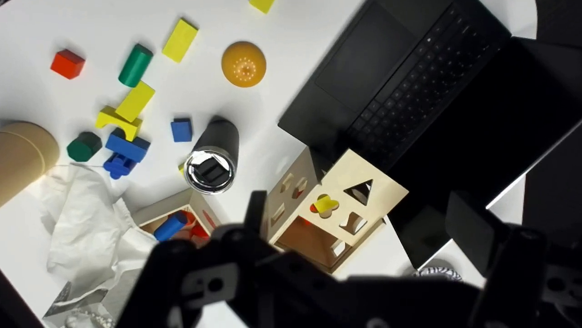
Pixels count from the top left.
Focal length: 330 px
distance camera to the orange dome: 0.52 meters.
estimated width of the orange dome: 0.07 meters.
